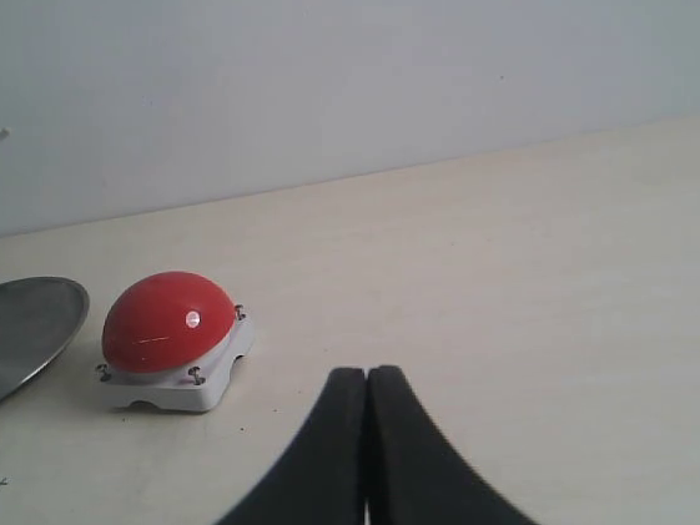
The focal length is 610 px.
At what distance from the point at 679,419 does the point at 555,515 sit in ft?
0.304

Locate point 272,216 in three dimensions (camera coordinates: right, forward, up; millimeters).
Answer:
(-84, 667, 50)

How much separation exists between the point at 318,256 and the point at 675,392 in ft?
1.040

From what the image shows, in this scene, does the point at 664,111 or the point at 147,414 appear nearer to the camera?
the point at 147,414

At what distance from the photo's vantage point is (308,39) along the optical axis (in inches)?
24.68

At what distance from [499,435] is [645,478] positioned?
2.98 inches

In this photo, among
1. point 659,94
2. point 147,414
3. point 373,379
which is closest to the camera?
point 373,379

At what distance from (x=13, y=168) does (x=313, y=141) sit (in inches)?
13.77

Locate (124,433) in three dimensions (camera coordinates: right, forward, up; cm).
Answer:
(-15.1, 42.2, -11.4)

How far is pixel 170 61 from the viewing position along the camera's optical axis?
25.36 inches

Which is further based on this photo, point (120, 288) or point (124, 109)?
point (124, 109)

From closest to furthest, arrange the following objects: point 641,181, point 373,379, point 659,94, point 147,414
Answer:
point 373,379 < point 147,414 < point 641,181 < point 659,94

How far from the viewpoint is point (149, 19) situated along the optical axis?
0.620m

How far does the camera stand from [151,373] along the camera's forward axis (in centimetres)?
42.0

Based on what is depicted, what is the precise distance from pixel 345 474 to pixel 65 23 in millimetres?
672

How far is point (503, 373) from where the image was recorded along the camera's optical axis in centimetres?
39.4

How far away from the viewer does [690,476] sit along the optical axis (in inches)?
12.11

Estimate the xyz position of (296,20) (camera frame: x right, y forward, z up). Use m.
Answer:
(-0.054, 0.617, 0.245)

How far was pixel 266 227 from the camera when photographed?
25.45 inches

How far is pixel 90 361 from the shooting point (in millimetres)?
503

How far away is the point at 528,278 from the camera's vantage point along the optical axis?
18.68 inches

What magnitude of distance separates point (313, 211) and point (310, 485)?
58.4 centimetres

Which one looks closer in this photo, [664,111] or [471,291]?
[471,291]
